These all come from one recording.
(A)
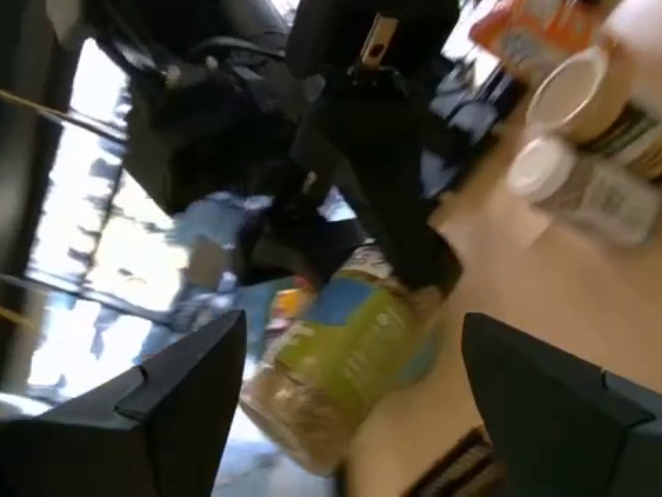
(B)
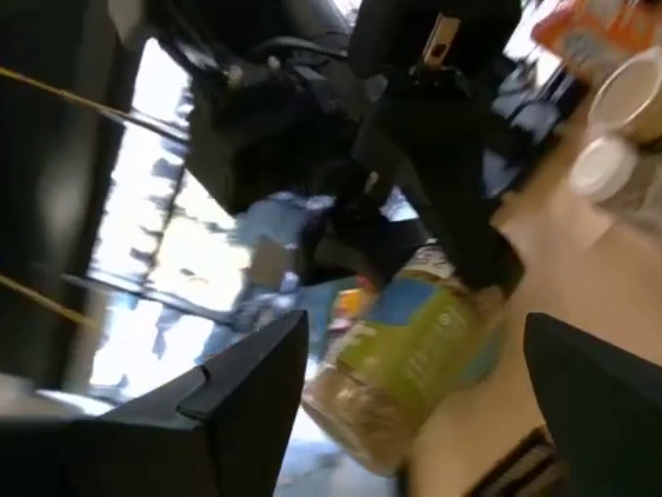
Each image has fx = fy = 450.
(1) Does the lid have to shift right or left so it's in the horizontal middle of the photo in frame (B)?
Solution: left
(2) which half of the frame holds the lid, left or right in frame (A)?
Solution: right
